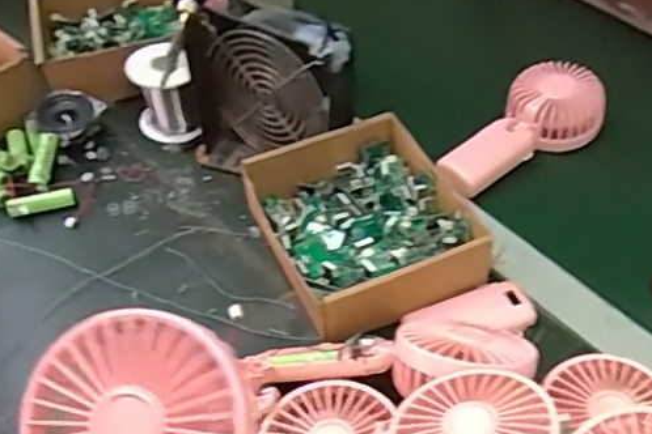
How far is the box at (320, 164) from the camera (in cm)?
57.2
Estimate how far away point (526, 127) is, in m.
0.643
